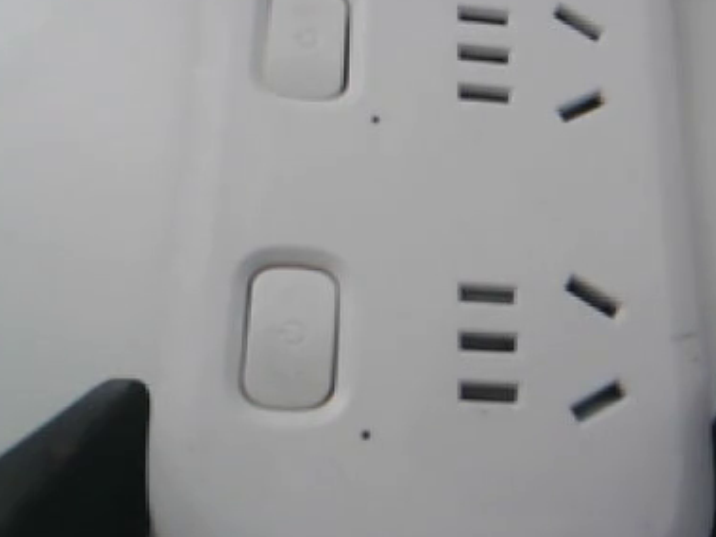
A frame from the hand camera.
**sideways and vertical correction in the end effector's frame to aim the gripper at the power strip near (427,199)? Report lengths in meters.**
Move 0.001 m left and 0.032 m up.

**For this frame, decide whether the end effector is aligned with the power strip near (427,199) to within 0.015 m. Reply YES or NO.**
NO

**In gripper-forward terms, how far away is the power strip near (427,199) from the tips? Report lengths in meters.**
Looks like 0.017 m.

